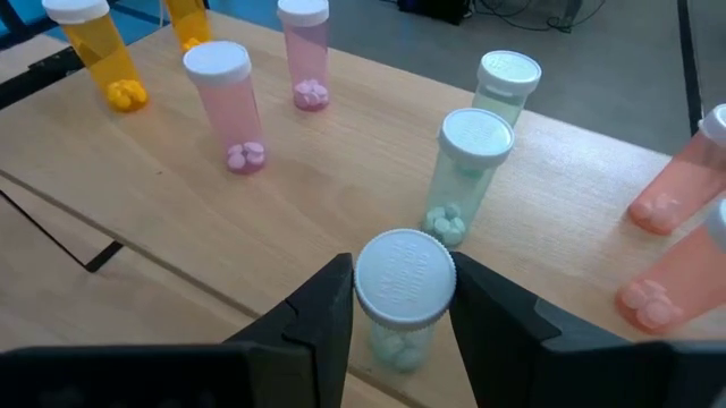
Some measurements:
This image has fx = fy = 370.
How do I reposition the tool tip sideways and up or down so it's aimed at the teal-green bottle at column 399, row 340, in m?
Move 0.000 metres to the left and 0.034 metres down.

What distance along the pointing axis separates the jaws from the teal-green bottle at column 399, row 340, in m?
Approximately 0.008 metres.

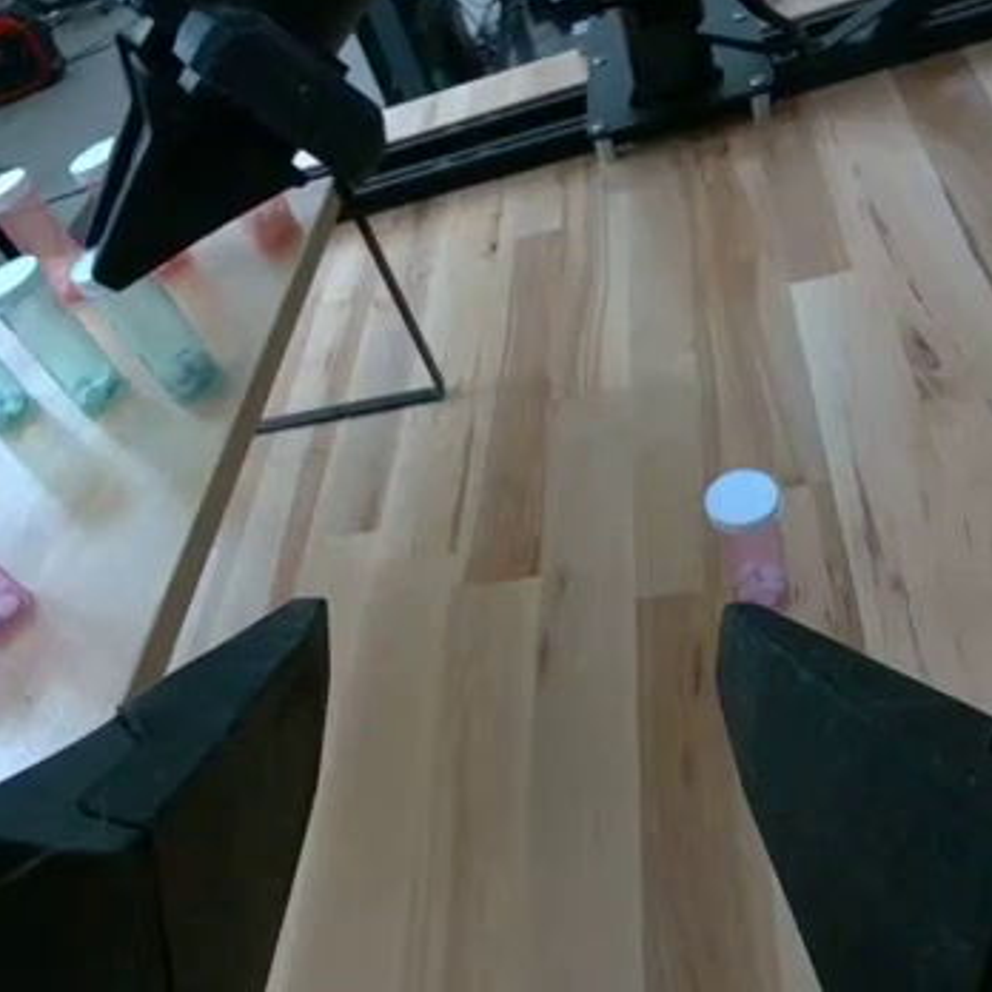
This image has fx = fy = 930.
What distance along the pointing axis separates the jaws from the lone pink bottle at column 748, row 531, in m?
Approximately 0.218 metres.

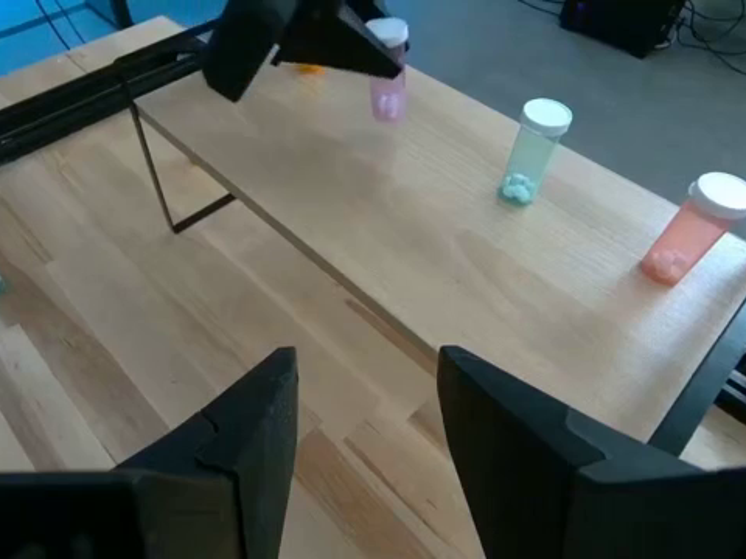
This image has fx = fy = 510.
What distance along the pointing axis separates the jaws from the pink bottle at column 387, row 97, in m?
Approximately 0.276 metres.

